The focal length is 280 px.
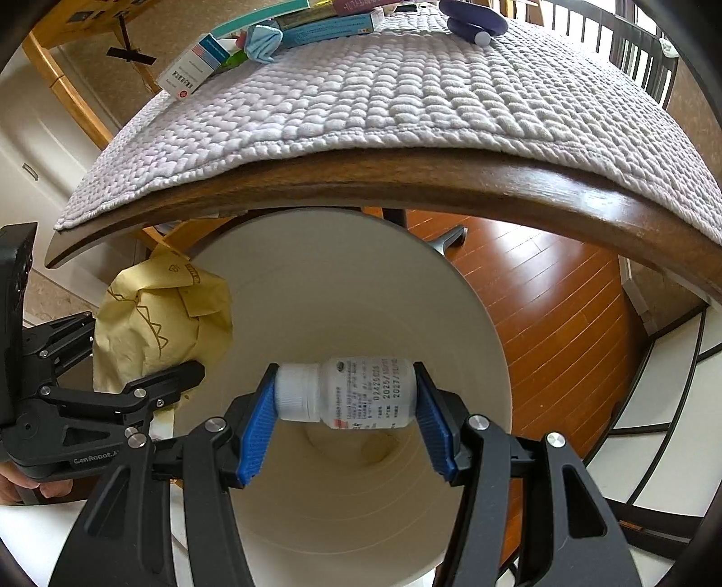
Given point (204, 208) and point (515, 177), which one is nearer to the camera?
point (515, 177)

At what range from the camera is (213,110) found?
134 millimetres

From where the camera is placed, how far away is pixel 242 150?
9.4 centimetres

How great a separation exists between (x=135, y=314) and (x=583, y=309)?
1.16m

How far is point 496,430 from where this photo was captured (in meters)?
0.07

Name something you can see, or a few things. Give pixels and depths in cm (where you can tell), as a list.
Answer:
- orange wood floor [550,316]: 78.0 cm
- grey quilted mat [361,99]: 9.3 cm
- worktop [406,180]: 7.7 cm
- white medicine carton [194,67]
- blue face mask [264,42]
- small white pill bottle [356,393]: 9.5 cm

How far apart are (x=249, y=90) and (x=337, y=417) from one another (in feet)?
0.62

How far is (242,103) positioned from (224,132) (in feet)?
0.12

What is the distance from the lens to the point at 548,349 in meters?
0.74

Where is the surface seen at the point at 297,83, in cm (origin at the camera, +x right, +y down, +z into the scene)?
(-2.8, -12.2, 11.7)

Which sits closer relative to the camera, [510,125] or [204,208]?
[510,125]

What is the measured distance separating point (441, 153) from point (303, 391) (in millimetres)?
95

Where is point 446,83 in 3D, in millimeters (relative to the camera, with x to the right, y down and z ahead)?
(44, -98, 89)

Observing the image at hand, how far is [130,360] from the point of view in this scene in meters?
0.11

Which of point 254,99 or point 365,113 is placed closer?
point 365,113

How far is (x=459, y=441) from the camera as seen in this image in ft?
0.22

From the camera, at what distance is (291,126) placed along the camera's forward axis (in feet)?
0.31

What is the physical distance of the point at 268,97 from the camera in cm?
11.8
